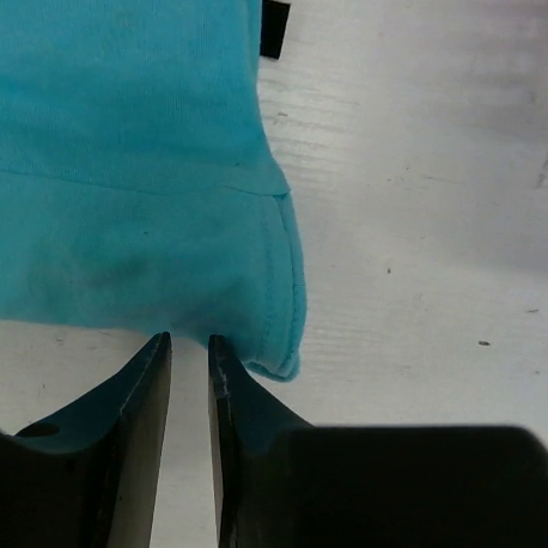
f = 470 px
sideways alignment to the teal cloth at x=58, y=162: Left: 4.4 cm.
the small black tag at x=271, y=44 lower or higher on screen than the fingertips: Higher.
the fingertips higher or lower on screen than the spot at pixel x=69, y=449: Higher.
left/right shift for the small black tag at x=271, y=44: Right: 2.6 cm.
